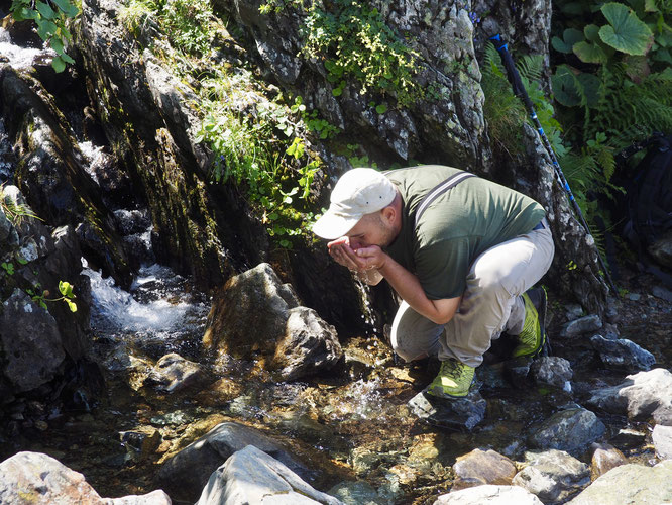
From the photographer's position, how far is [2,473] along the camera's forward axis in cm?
305

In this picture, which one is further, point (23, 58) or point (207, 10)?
point (23, 58)

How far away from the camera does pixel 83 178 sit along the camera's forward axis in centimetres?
735

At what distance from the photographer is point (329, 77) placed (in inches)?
232

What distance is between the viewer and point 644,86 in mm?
7895

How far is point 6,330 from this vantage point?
4.50m

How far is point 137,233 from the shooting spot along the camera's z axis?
7.62 metres

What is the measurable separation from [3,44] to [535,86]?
764 centimetres

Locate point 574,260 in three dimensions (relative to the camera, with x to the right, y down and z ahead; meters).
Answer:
(2.52, 0.08, 6.30)

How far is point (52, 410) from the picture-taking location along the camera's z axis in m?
4.68

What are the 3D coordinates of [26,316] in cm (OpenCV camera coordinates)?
(-240, 50, 462)

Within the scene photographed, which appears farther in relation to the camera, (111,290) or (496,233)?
(111,290)

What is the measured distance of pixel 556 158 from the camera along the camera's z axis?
6.69m

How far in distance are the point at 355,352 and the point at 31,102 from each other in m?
5.20

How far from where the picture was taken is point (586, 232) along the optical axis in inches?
250

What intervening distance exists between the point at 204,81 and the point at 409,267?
11.1 feet

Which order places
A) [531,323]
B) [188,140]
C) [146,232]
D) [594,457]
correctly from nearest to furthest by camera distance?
[594,457] → [531,323] → [188,140] → [146,232]

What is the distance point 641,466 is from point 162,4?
263 inches

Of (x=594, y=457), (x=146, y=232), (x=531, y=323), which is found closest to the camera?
(x=594, y=457)

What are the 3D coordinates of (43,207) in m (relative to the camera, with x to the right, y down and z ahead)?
(-3.27, -0.50, 6.67)

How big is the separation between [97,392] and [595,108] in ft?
22.6

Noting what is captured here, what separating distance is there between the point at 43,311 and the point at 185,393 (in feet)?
4.28

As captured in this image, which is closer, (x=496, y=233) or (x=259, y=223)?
(x=496, y=233)
